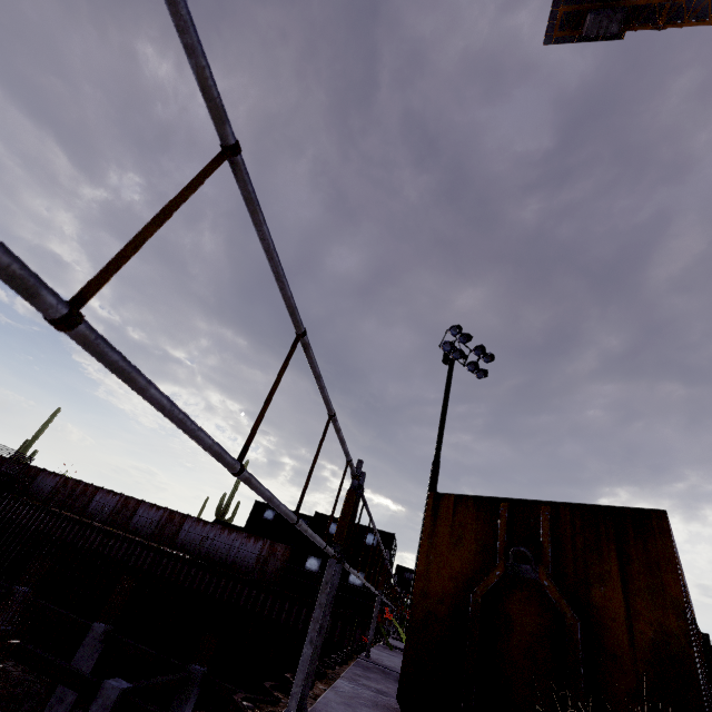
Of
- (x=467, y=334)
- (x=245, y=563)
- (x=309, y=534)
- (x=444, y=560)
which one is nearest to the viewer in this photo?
(x=309, y=534)

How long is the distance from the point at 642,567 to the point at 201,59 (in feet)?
11.3

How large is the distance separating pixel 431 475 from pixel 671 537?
1147 cm

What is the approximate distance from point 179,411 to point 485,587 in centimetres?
300

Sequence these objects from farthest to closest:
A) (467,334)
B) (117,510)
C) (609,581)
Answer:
(117,510), (467,334), (609,581)

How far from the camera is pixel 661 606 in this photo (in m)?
2.24

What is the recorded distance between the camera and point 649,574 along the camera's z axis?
236 cm

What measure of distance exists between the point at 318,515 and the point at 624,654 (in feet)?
87.0

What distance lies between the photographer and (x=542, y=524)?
285cm

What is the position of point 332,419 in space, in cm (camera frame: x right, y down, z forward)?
(-12, 32, 178)

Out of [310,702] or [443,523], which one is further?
[443,523]

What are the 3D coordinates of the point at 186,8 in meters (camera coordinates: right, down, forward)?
(-0.28, -0.58, 0.59)

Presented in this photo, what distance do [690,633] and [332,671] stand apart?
310cm

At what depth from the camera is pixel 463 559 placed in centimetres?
308

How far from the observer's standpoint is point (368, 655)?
5062 millimetres

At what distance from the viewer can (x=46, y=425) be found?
137 feet

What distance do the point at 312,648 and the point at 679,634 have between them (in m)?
2.18

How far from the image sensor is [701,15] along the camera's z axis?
98.0ft

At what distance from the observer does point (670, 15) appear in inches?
1180

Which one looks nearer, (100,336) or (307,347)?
(100,336)

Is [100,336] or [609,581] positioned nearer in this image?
[100,336]

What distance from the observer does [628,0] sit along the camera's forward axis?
1192 inches

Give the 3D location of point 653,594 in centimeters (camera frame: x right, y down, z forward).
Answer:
(191, 153, 229)
